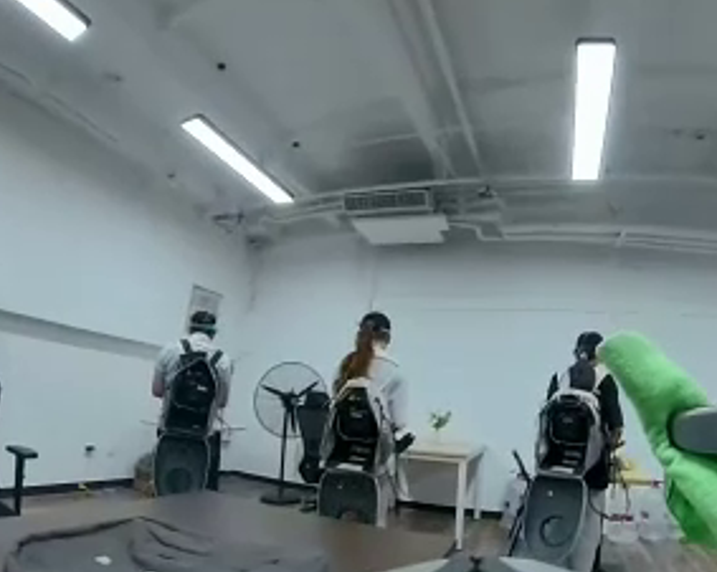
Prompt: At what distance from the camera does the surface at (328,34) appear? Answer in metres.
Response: 2.60

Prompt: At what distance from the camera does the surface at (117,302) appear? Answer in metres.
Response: 3.57

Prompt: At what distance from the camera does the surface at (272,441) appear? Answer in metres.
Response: 4.28

